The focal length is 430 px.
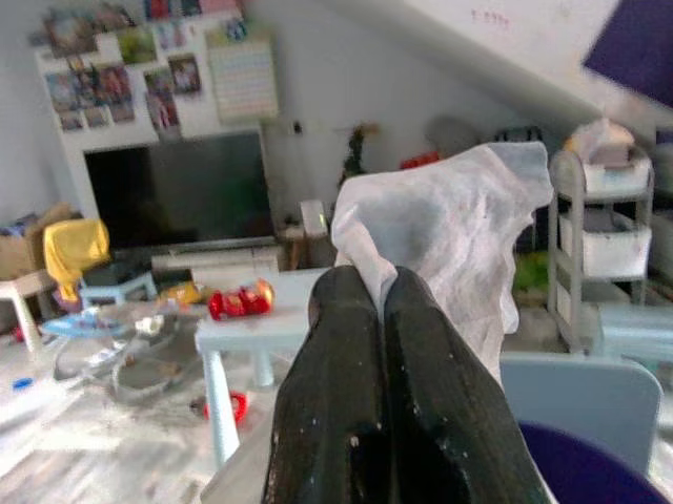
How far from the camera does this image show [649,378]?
0.545 m

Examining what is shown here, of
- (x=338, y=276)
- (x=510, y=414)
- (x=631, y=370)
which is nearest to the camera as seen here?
(x=510, y=414)

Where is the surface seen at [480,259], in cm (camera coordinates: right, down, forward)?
(4.1, 0.2, 12.3)

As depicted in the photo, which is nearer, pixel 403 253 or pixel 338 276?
pixel 338 276

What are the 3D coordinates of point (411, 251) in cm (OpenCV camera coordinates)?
(2.1, 0.0, 11.9)

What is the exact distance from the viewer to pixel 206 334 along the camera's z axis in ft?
3.738

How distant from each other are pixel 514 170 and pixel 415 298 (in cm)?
7.7

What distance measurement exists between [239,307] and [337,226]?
3.672 feet

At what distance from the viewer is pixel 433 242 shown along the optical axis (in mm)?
120

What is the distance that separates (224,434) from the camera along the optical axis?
1.195 m

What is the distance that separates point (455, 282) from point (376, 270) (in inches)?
1.79

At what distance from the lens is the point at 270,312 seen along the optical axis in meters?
1.224

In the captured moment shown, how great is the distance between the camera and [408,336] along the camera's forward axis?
6.7cm

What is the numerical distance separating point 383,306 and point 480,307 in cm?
5.3

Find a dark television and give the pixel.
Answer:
(172,189)

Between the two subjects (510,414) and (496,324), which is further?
(496,324)

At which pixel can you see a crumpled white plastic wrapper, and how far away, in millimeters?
[452,226], 122 millimeters

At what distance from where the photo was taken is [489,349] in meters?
0.118

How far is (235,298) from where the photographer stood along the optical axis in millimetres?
1193
